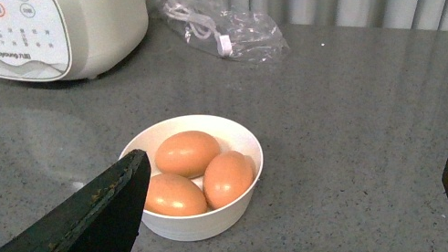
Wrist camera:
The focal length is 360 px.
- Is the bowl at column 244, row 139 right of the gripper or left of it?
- left
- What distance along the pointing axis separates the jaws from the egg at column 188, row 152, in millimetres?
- 165 mm
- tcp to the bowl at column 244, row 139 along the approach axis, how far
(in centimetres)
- 18.6 cm
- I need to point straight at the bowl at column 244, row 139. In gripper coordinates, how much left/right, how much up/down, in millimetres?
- 24 mm to the left, then 144 mm down
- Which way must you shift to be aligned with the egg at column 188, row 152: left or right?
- left
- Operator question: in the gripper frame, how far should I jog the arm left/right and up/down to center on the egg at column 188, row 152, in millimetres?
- 71 mm to the left, then 142 mm down
